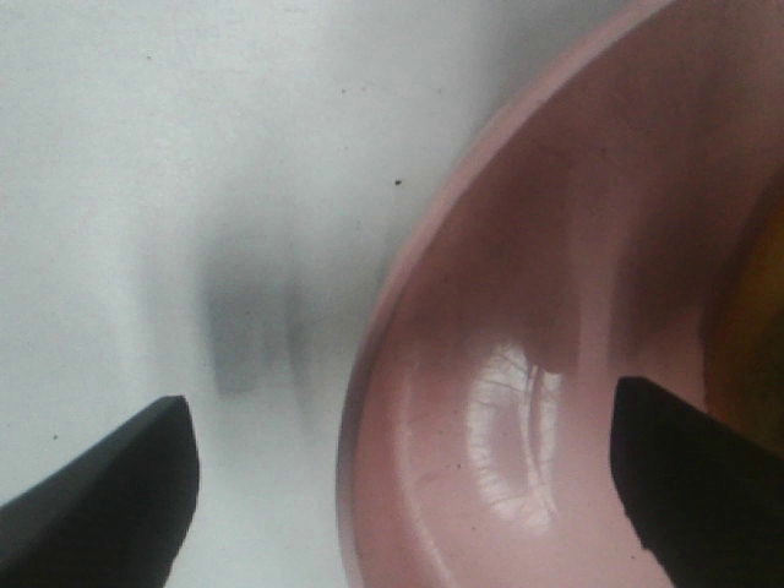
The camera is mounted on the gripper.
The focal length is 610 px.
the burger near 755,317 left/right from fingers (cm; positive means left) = -7.4
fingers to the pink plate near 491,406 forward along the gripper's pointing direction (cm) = 1.6
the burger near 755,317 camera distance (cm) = 12.6
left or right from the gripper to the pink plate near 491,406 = right
